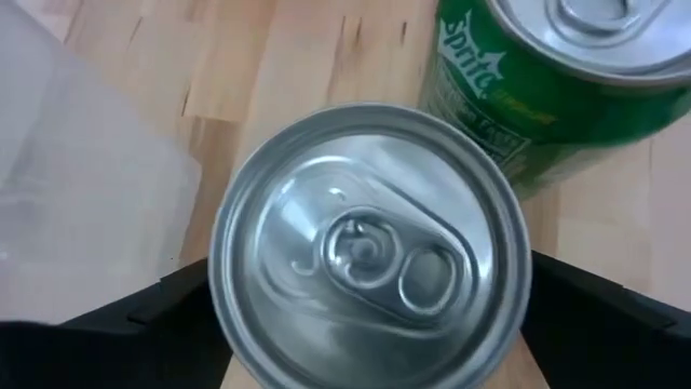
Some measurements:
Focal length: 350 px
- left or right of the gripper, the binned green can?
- right
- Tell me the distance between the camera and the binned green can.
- 6.8 cm
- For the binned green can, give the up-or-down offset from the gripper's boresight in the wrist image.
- 5.4 cm up
